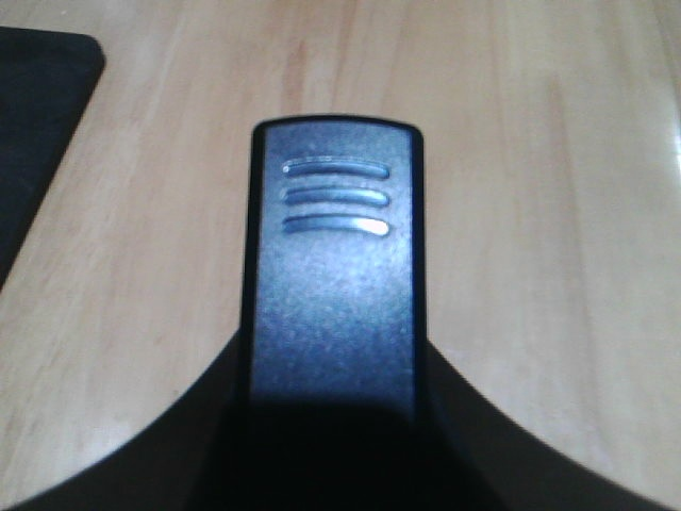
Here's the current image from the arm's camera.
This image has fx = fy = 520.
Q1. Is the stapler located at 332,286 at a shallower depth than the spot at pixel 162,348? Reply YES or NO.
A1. YES.

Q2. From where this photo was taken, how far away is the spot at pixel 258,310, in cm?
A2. About 8.5 cm.

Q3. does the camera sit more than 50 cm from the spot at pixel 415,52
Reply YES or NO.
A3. NO.

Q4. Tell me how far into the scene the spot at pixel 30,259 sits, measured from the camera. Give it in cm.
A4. About 18.4 cm.

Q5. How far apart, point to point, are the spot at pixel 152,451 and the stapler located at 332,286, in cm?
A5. About 3.5 cm.

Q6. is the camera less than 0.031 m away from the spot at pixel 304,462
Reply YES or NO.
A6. NO.

